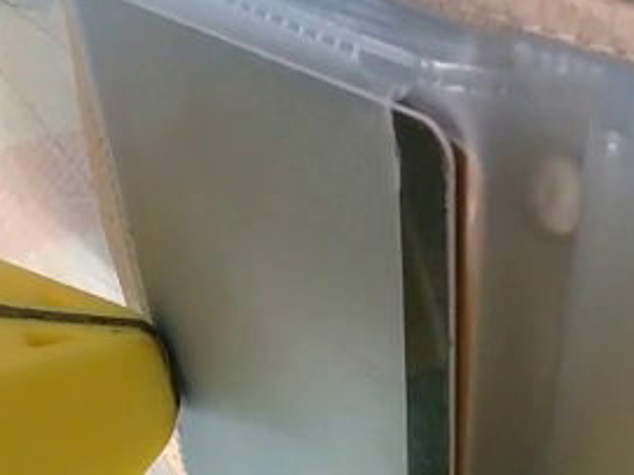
- How far away from the viewer does the surface at (389, 171) sit (cm)? A rough figure will do. Digits only.
= 8
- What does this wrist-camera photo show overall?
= A flat grey panel fills much of the view, with a dark strip and a rounded translucent edge along its right side. A yellow gripper finger with a dark line across it reaches in from the lower left. Cloudy, see-through plastic-like material surrounds the top and right, with some tan surfaces visible at the edges.
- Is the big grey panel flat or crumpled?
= The panel is flat.
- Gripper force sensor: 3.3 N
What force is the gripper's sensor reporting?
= 3.3 N
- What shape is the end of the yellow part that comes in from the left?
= It is blunt with rounded corners.
